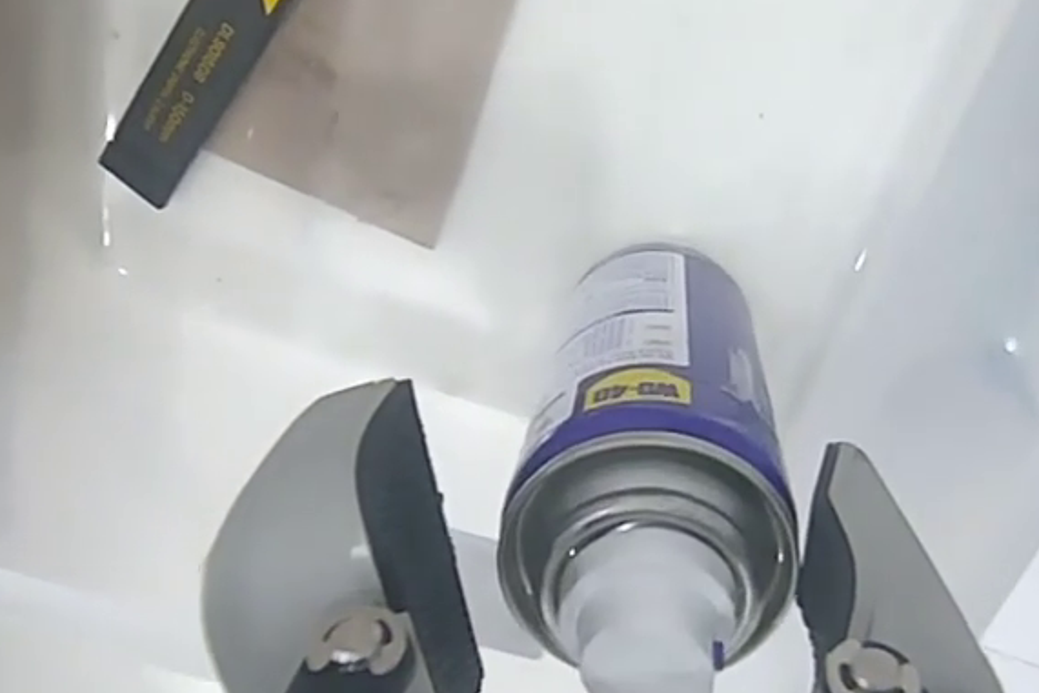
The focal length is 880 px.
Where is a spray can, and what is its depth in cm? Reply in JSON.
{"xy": [646, 537], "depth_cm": 11.4}
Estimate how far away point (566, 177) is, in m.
0.190
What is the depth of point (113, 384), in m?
0.216
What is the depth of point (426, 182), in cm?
19.2
